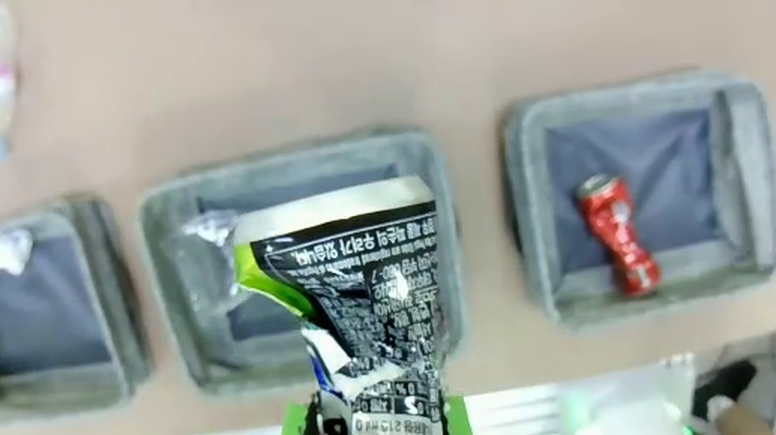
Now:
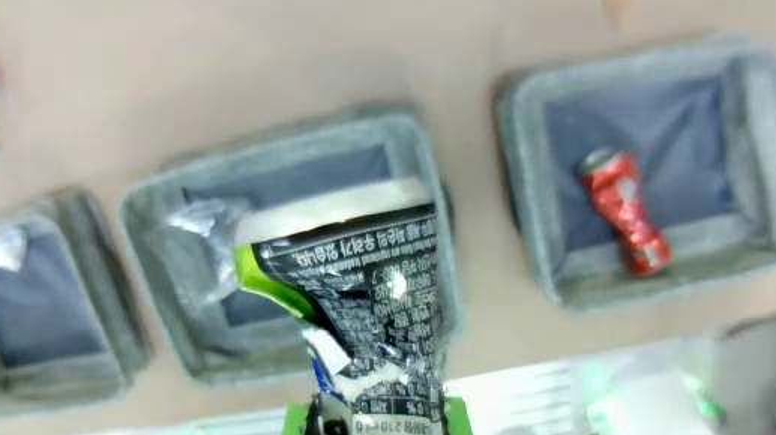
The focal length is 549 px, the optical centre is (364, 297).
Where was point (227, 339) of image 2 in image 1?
[231, 353]
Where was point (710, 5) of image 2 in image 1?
[699, 44]
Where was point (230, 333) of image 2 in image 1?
[235, 347]
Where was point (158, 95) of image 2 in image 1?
[178, 106]
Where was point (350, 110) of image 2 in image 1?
[365, 130]
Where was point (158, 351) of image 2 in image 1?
[161, 363]
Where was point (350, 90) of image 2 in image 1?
[365, 112]
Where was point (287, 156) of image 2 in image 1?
[302, 172]
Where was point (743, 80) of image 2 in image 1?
[730, 110]
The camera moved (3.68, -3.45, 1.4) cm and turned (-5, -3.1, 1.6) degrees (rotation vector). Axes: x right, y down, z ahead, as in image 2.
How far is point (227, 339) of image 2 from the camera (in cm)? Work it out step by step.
In image 1: (231, 353)
Lens distortion: small
Without the rotation = (231, 353) rotated by (5, 3.1, -1.6) degrees = (264, 308)
Parallax in x = 264 − 227 = 37 px
Pixels from centre = 264 − 364 = -100 px
Depth = (focal length × move right − pixels from centre × move ahead) / parallax = (549 × 3.68 − (-100) × 1.4) / 37 = (2020.32 − (-140)) / 37 = 2160.32 / 37 = 58.4 cm
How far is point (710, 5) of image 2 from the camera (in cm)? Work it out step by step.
In image 1: (699, 44)
Lens distortion: too large to triangulate
Estimated depth ≈ 42.7 cm
